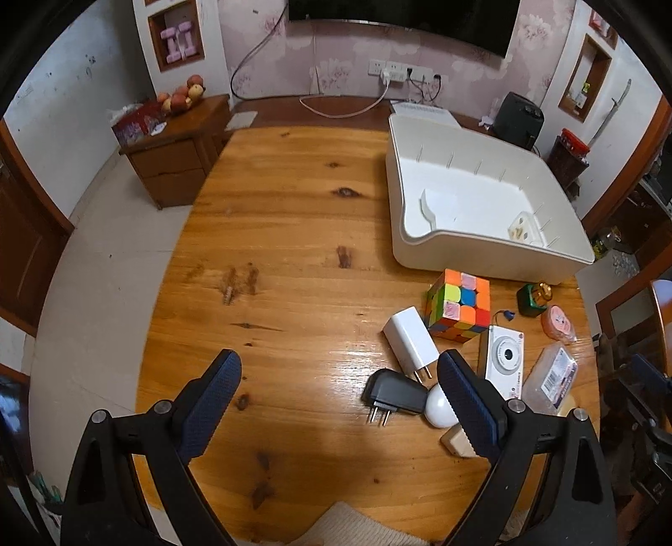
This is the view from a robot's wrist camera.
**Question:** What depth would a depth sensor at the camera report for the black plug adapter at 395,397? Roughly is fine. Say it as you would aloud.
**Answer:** Twenty centimetres

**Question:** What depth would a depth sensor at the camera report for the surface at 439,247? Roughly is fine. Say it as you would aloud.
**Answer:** Twenty-four centimetres

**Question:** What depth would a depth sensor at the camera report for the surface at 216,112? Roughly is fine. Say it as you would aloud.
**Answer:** Eighty-five centimetres

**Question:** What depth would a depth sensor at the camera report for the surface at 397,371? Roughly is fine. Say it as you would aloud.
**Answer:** Twenty-two centimetres

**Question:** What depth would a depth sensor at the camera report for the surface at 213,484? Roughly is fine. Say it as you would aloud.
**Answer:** Seventeen centimetres

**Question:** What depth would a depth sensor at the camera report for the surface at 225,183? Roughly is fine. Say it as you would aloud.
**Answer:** Thirty-five centimetres

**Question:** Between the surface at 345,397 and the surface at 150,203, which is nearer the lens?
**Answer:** The surface at 345,397

